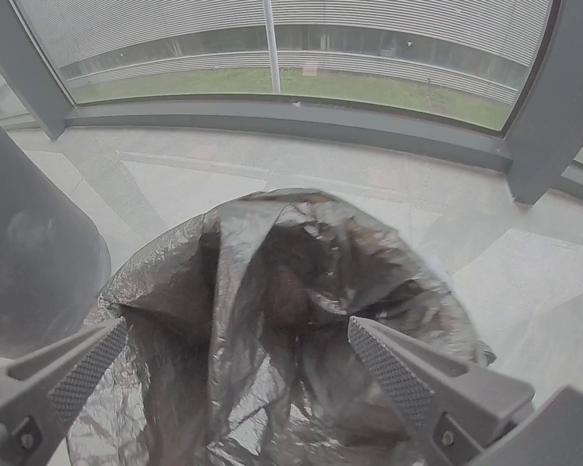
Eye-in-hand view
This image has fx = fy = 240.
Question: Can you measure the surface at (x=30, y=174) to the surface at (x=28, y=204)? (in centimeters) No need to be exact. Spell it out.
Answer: five centimetres

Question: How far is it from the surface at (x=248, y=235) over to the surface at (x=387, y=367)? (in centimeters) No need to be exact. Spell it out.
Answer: nine centimetres

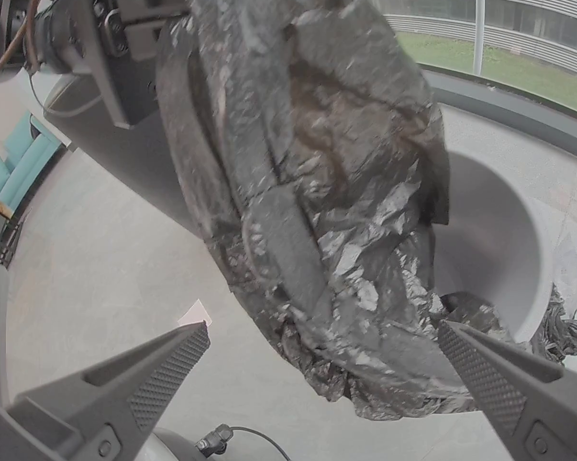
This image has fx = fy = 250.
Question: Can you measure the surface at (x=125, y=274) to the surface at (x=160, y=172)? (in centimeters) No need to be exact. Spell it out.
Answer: fifty-six centimetres

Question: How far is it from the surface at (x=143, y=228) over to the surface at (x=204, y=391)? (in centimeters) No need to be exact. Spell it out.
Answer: fifty-seven centimetres

